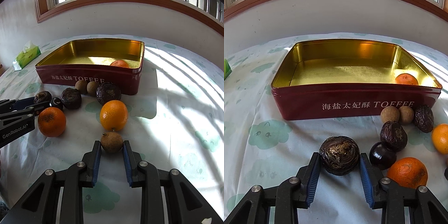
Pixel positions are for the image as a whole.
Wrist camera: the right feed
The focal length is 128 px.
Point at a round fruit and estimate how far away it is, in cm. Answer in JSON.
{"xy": [339, 158], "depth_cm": 10.6}
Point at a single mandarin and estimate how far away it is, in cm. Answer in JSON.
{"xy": [407, 79], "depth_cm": 17.0}
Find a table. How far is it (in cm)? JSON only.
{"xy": [234, 148], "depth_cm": 12.7}
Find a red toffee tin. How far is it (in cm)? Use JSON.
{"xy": [355, 104], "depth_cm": 14.6}
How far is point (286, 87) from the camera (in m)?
0.12
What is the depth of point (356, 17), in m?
0.46
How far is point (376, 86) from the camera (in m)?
0.13
